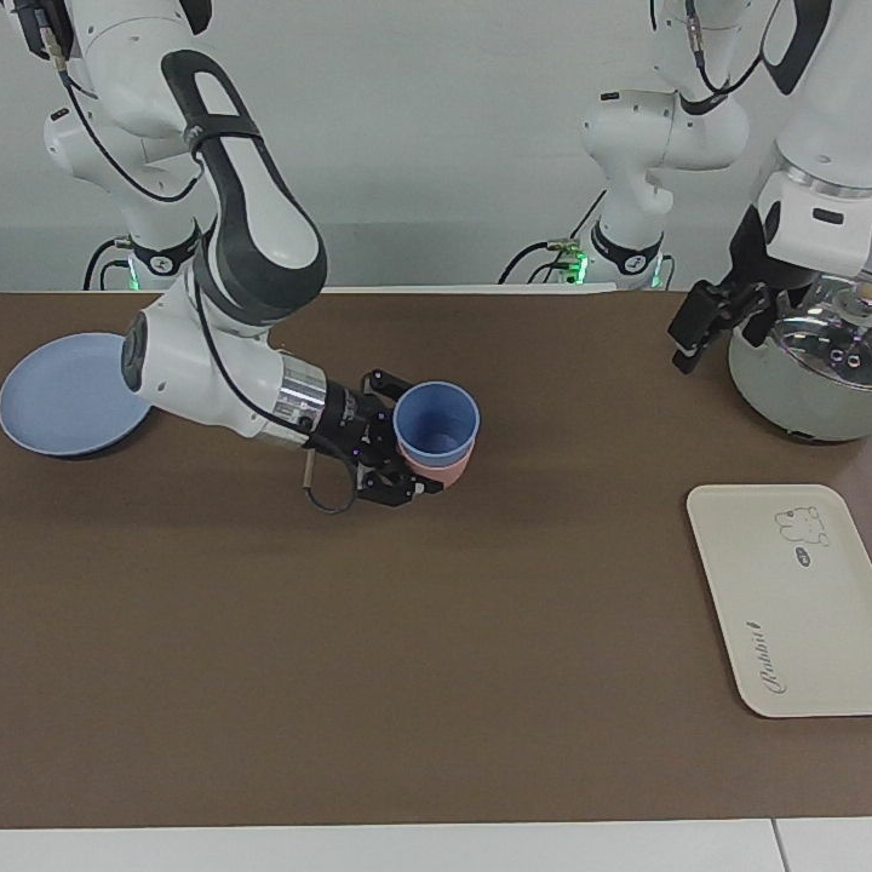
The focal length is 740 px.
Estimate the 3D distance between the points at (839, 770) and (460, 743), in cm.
41.9
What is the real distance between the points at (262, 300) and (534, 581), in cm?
52.4
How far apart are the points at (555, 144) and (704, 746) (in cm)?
137.1
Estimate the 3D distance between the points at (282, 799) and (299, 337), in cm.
67.3
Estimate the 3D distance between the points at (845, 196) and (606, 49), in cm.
121.1
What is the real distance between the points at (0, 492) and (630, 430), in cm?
88.6
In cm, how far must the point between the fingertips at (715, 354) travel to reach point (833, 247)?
20.6
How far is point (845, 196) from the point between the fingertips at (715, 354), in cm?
20.9
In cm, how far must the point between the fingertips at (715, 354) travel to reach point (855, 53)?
29.3
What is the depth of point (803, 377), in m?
1.003
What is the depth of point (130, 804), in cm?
79.0
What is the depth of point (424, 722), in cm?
84.5
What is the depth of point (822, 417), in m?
1.024
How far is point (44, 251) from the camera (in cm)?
191.7
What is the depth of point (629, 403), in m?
1.116
